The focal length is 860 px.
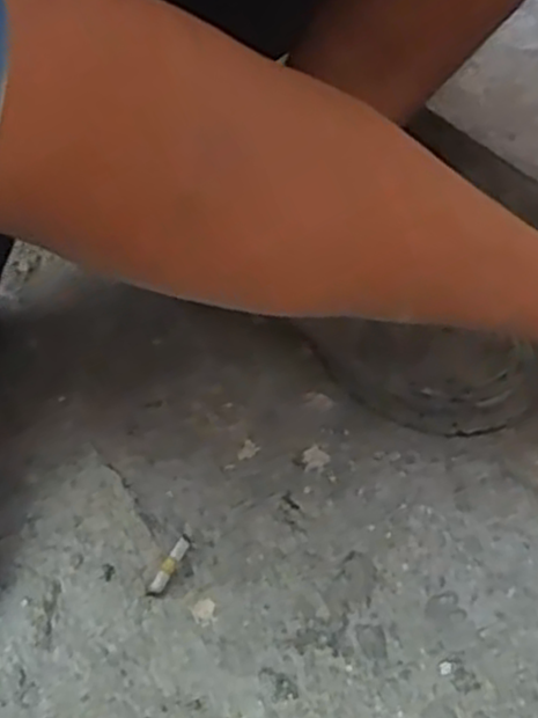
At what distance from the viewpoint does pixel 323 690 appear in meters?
0.468

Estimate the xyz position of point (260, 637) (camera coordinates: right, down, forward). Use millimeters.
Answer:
(-5, 164, 489)

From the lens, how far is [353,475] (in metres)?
0.531

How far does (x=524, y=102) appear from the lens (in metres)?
0.626

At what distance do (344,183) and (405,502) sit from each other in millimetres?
254

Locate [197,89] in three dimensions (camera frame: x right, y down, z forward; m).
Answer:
(-0.023, -0.085, 0.285)

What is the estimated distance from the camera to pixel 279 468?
54.1 centimetres

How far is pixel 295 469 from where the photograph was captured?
539 millimetres

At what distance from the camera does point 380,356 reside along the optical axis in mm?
535

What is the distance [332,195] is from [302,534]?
26.1 centimetres

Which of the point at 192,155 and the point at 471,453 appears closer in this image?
the point at 192,155

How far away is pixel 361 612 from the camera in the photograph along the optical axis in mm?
487

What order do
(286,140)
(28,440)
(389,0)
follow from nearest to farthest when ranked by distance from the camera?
(286,140) < (389,0) < (28,440)

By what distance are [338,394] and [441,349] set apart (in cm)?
8.5

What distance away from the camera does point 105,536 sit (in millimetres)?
537

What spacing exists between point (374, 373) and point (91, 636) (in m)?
0.239

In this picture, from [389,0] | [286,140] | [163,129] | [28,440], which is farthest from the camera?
[28,440]

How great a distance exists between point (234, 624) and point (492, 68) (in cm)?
44.4

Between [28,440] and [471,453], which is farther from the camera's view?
[28,440]

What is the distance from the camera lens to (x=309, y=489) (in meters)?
0.527

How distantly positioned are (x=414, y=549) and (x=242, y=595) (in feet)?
0.351

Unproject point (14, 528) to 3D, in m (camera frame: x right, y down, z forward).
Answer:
(-0.166, 0.112, 0.552)

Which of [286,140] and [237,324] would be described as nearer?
[286,140]
